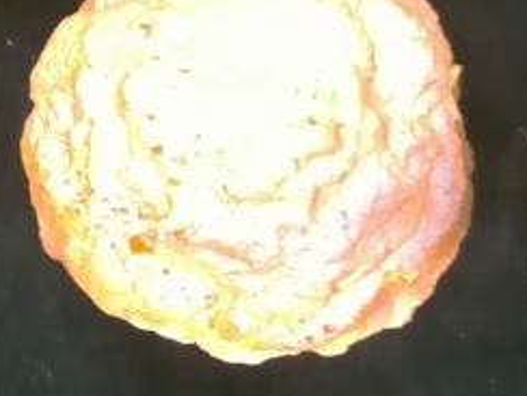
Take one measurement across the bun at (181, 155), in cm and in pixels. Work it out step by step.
True size ≈ 6.6 cm
Edge pixels: (27, 175), (462, 120)
Size in pixels = √((462 − 27)² + (175 − 120)²) = 438 px
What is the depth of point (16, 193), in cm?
14.9
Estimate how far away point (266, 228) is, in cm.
9.5
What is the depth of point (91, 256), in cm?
10.2
